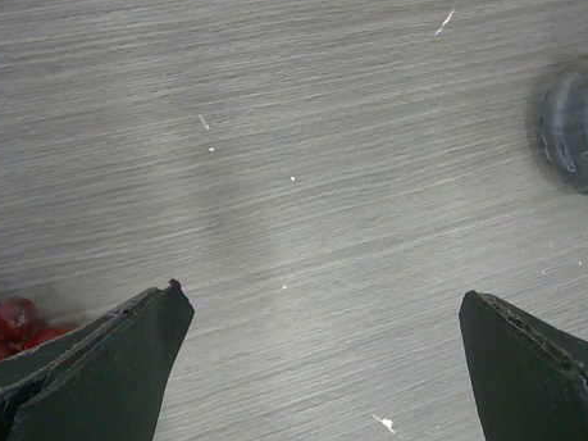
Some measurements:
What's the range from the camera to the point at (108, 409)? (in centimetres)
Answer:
about 10.4cm
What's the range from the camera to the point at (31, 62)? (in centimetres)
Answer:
about 31.2cm
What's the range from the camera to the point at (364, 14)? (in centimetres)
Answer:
about 34.8cm
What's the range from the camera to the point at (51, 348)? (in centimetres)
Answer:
about 10.0cm
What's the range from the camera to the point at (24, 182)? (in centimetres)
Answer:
about 31.1cm
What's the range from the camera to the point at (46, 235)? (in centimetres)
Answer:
about 31.4cm
